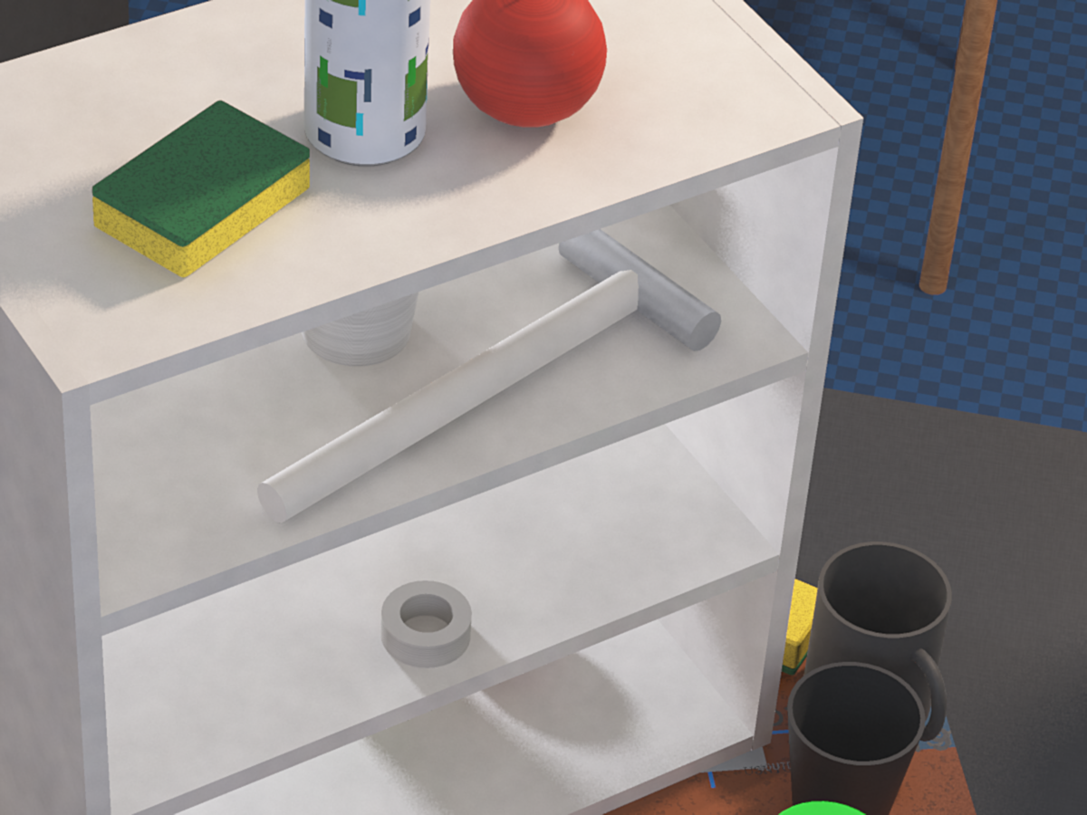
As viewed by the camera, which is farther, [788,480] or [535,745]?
[535,745]

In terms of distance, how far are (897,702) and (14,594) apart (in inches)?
23.28

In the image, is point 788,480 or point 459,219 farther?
point 788,480

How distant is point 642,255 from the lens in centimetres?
205.0

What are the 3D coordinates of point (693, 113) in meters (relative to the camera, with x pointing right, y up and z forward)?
(0.083, 0.162, 1.880)

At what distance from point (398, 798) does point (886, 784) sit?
12.20 inches

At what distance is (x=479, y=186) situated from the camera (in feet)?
5.984

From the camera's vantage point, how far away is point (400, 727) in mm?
2213

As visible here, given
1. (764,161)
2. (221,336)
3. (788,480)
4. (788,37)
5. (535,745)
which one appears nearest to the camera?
(221,336)

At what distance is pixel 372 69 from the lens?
1.782 m

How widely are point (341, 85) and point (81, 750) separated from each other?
1.297ft

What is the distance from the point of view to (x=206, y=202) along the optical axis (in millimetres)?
1760

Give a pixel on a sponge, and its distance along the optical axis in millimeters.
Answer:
(201, 187), 1768 millimeters

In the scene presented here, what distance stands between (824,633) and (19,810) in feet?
1.740

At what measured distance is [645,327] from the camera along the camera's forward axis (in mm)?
2003

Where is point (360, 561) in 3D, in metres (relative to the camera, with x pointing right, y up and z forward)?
(-0.112, -0.095, 2.086)

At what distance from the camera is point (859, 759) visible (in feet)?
7.234

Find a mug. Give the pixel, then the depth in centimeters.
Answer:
(889, 607), 227.1 centimeters

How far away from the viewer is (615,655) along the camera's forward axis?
7.449 feet
